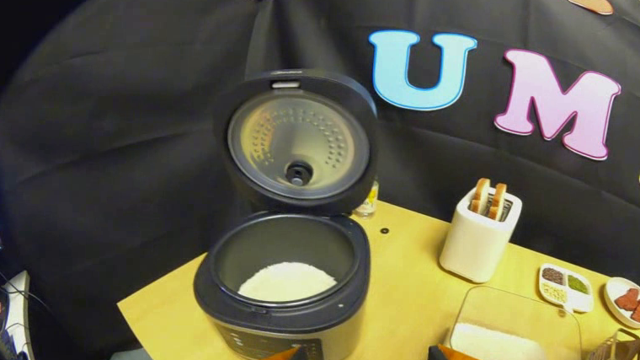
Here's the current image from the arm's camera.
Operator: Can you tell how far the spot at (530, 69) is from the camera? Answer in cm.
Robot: Looks like 51.2 cm.
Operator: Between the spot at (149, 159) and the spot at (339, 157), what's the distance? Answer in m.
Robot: approx 0.738 m
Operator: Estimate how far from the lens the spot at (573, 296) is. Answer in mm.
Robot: 332 mm from the camera.
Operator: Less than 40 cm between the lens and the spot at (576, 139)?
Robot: no
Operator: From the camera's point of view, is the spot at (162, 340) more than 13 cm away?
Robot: yes
